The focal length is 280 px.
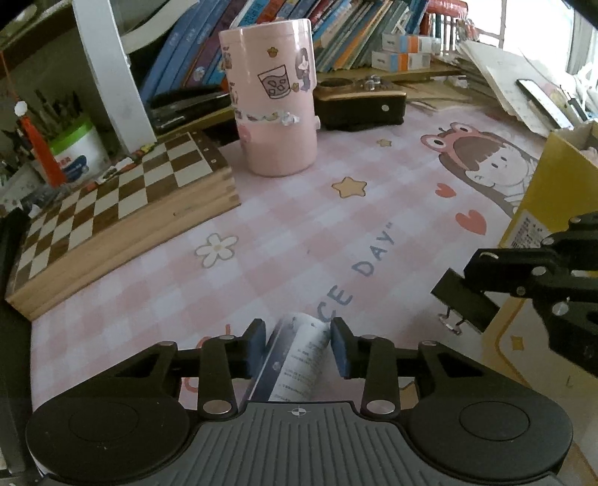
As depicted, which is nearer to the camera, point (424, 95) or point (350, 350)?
point (350, 350)

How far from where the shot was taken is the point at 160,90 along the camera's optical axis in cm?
32.1

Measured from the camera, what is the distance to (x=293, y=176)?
0.941 ft

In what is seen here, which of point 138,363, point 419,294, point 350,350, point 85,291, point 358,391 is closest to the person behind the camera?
point 138,363

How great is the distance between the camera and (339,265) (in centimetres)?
20.9

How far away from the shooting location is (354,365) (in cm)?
9.5

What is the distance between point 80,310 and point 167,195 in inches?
5.52

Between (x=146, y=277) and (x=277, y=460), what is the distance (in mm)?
219

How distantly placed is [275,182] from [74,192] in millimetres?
252

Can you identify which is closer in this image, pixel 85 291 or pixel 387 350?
pixel 387 350

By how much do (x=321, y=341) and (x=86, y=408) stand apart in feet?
0.346

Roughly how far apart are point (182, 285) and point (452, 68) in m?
0.711

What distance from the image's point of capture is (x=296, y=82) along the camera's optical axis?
0.717 ft

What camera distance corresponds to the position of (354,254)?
21.4 cm

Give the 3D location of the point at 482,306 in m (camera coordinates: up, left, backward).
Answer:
(-0.027, -0.102, -0.131)

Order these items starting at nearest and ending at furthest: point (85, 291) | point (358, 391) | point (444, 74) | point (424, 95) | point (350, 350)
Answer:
point (350, 350)
point (358, 391)
point (85, 291)
point (424, 95)
point (444, 74)

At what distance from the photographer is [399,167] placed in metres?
0.285

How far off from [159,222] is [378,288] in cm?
19.1

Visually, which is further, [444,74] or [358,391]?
[444,74]

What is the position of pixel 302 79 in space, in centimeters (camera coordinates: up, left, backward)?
(16.5, -0.2, -22.1)

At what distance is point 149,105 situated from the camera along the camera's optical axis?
0.302 m

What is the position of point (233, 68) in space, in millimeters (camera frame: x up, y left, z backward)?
(170, 60, -204)

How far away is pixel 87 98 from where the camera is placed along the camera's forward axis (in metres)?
0.352
